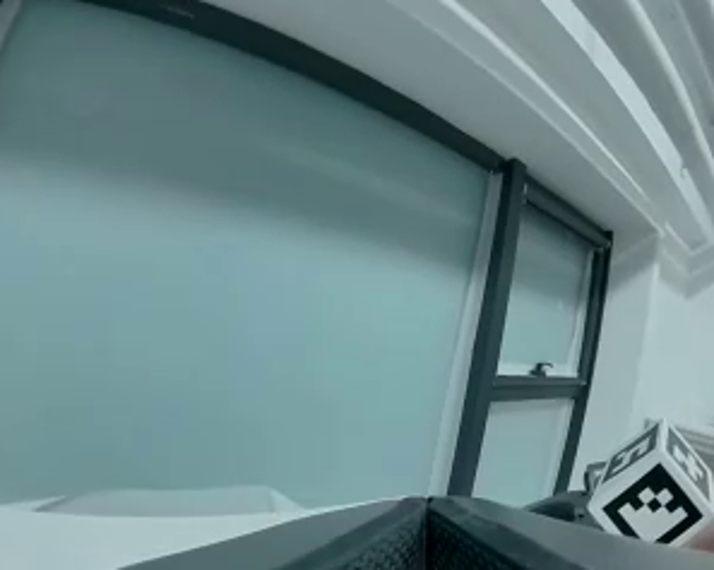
Q: How far apart are the spot at (397, 133) and the spot at (349, 501) in real space, point to point in m? Round it. Reply in plain English.
A: The spot at (397, 133) and the spot at (349, 501) are 1.25 m apart.
Q: How far apart are the spot at (323, 453) and the spot at (578, 54) in real space, point to point in m? Round it. Reply in plain English.
A: The spot at (323, 453) and the spot at (578, 54) are 1.52 m apart.
Q: How far apart are the spot at (640, 260) and the spot at (532, 361) in real space, point to point in m? Round it. Reply in plain English.
A: The spot at (640, 260) and the spot at (532, 361) are 0.86 m apart.
Q: Along the viewing direction, how far away is the spot at (349, 304) in m? Round it. Reply in plain English.
A: Judging by eye, the spot at (349, 304) is 1.11 m from the camera.
Q: Is distance camera to the spot at (532, 361) smaller than 0.7 m? Write 1 for yes and 0 for no.
A: 0
Q: Estimate the camera's range to the spot at (640, 260). In m, please. Round it. Reply in plain English.
A: The photo places the spot at (640, 260) at a depth of 1.60 m.
